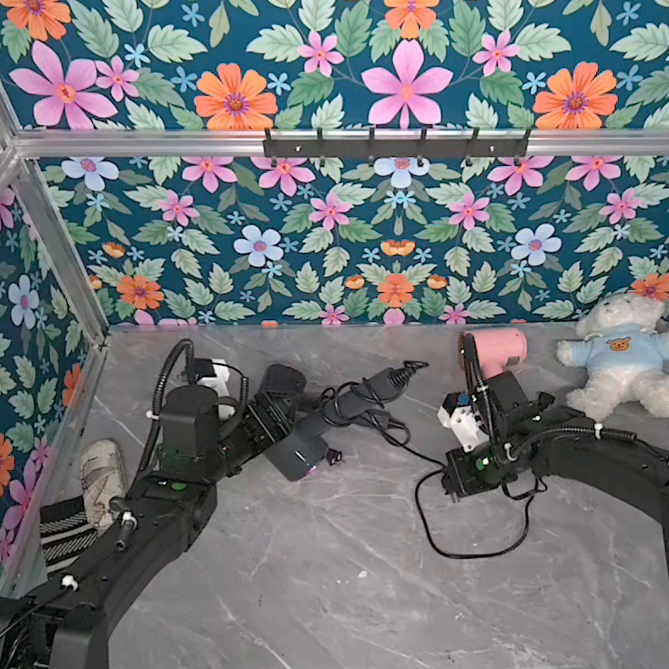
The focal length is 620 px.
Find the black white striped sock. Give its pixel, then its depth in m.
(57, 518), 0.962 m
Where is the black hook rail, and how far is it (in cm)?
(320, 148), 93.4 cm
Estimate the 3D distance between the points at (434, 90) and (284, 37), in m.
0.222
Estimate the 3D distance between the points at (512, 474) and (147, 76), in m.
0.750
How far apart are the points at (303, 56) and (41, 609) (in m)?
0.760
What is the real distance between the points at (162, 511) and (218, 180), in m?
0.614
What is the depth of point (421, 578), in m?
0.914
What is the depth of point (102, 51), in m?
0.854
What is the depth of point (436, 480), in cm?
101.5
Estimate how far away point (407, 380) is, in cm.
75.8
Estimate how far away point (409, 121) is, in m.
0.940
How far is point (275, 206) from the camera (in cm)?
105.7
